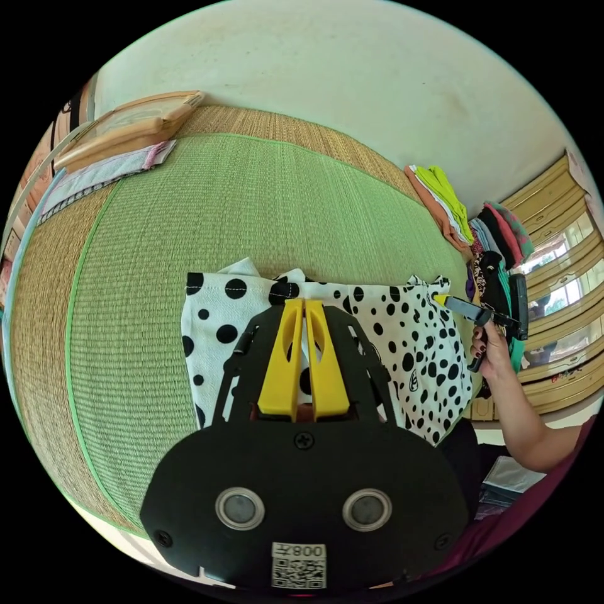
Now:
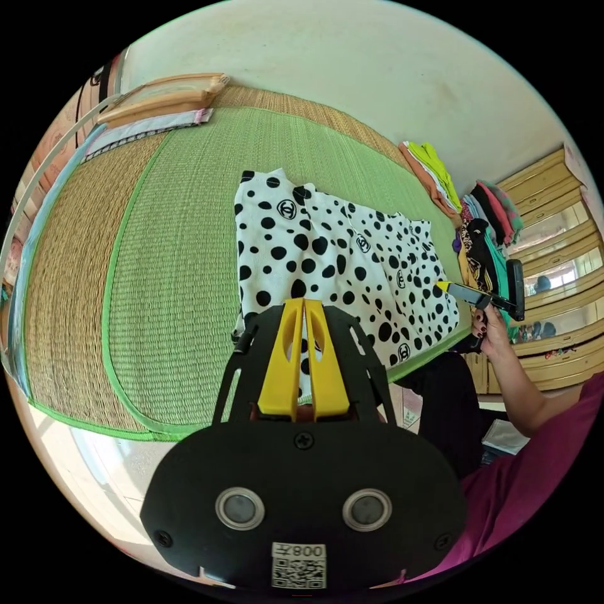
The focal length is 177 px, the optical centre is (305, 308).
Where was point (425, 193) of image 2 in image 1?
[436, 228]
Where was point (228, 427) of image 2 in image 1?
on the gripper
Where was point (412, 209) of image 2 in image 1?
[426, 258]
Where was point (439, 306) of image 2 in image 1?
[451, 387]
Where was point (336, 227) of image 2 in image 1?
hidden
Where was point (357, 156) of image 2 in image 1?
[363, 193]
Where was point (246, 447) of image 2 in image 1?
on the gripper
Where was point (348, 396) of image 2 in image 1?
on the gripper
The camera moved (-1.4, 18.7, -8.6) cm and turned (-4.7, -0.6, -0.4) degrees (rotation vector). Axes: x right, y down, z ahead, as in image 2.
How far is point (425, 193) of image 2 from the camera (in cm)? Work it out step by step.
In image 1: (436, 228)
Lens distortion: too large to triangulate
Depth ≈ 69.2 cm
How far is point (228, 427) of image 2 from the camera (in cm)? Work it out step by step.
In image 1: it moves with the camera, so can't triangulate
Depth ≈ 5.0 cm
